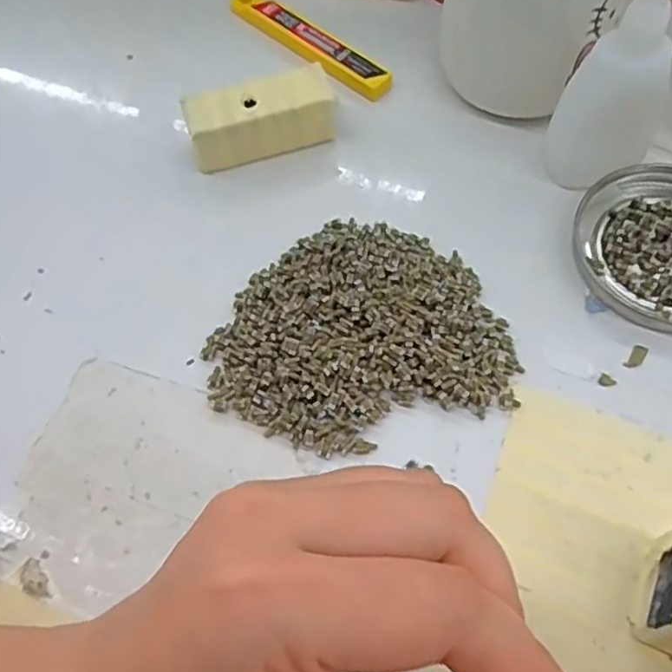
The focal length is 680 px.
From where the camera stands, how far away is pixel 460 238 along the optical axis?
29.1 cm

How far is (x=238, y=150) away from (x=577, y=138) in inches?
5.74

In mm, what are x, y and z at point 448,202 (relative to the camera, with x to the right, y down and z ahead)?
(50, -60, 303)

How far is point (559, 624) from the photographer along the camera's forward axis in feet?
0.724

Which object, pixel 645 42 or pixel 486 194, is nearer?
pixel 645 42

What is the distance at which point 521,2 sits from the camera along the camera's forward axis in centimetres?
27.4

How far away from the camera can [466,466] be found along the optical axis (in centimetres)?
24.6

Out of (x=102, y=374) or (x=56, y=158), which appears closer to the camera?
(x=102, y=374)

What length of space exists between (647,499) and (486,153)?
0.548 feet

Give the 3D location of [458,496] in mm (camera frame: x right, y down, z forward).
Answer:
(27, 36, 151)

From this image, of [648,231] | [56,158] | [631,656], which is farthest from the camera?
[56,158]

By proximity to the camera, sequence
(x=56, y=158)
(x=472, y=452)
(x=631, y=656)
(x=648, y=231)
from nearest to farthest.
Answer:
(x=631, y=656) → (x=472, y=452) → (x=648, y=231) → (x=56, y=158)

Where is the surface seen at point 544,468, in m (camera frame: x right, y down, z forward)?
(0.075, 0.048, 0.245)

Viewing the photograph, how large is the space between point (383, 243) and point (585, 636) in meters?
0.164

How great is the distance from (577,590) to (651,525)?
3.5 cm

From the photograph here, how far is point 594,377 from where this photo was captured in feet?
0.851

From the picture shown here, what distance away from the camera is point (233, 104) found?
299 millimetres

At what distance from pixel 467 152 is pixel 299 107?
0.081 meters

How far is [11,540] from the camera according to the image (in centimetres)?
24.1

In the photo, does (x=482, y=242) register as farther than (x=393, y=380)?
Yes

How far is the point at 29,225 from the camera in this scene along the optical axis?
297mm

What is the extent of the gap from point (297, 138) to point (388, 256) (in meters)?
0.071

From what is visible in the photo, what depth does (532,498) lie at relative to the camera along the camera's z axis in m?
0.240
